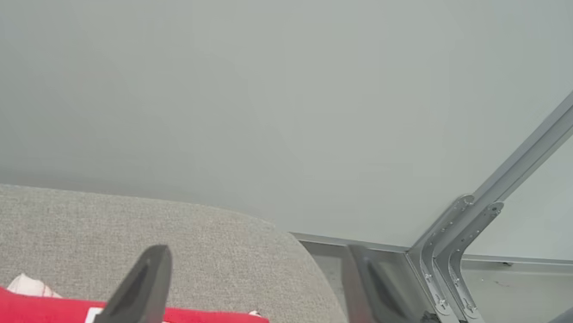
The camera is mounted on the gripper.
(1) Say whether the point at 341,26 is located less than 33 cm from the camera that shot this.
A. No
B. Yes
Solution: A
